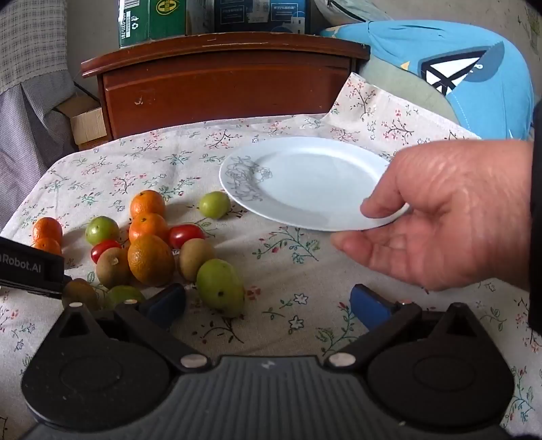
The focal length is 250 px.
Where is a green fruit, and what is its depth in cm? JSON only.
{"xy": [220, 288], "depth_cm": 13.3}
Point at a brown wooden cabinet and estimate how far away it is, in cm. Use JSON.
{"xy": [220, 84], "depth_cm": 35.8}
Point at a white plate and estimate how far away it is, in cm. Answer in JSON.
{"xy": [304, 179], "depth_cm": 26.2}
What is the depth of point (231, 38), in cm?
29.8
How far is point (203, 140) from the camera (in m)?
0.352
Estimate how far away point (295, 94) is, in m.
0.396
